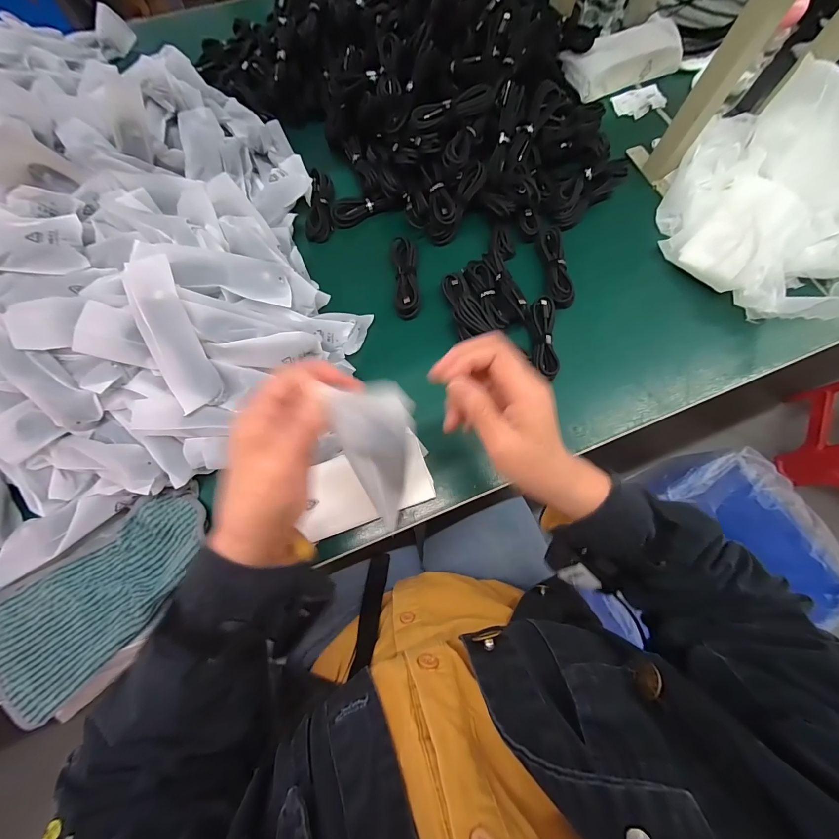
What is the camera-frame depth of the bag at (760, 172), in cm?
45.0
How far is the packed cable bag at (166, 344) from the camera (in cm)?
35.0
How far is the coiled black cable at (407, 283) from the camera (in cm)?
47.4
